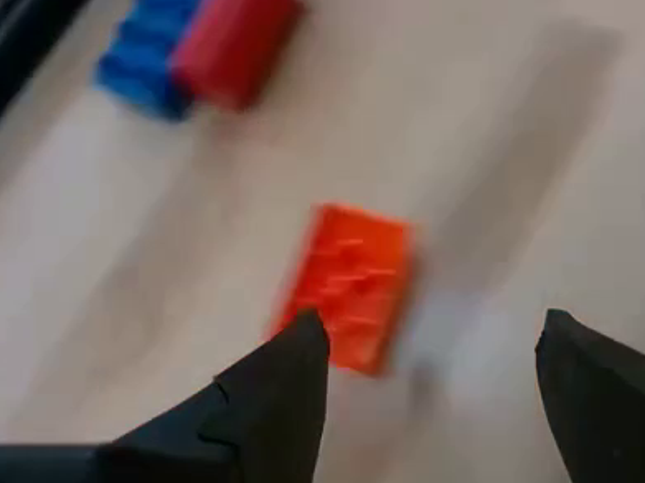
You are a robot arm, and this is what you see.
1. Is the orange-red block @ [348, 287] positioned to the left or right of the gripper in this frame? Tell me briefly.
To bring the tool in line with the orange-red block @ [348, 287], nudge it left.
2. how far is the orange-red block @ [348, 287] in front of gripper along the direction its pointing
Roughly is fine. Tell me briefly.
The approach depth from the fingertips to the orange-red block @ [348, 287] is about 5 cm.
